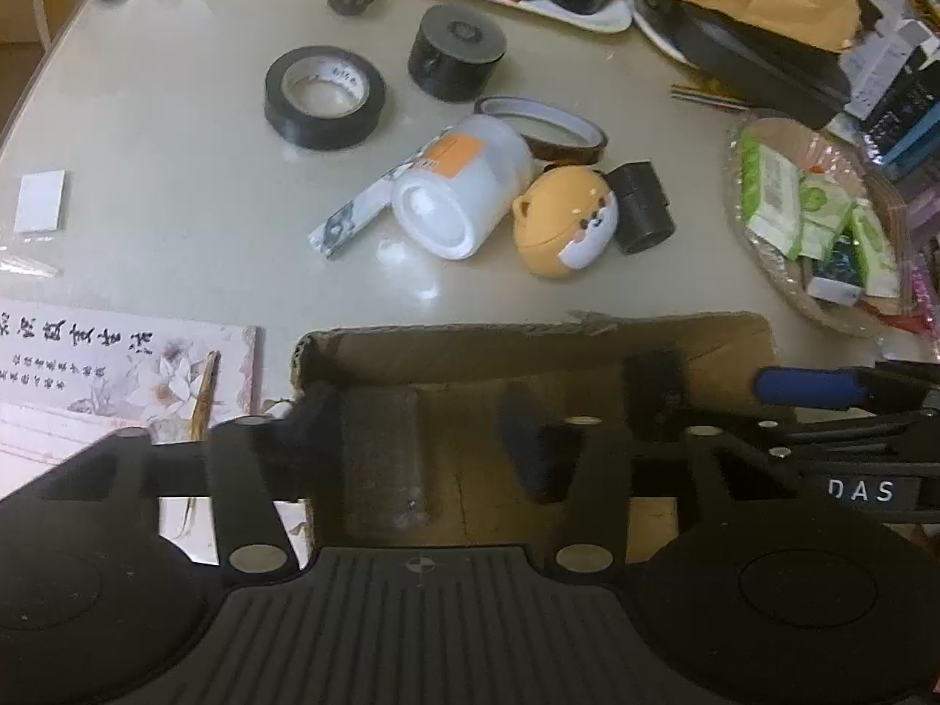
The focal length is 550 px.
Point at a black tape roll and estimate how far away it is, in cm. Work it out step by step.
Position in the image: (335, 122)
Edge pixels: (265, 96), (385, 99)
Span in the image = √((385 − 265)² + (99 − 96)²) = 120 px
Physical span ≈ 7.0 cm
Depth = focal length × physical span ÷ span in the image = 550 × 7.0 ÷ 120 = 32.1 cm
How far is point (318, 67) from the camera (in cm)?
32.4
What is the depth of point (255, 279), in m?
0.267
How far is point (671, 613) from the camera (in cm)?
4.8
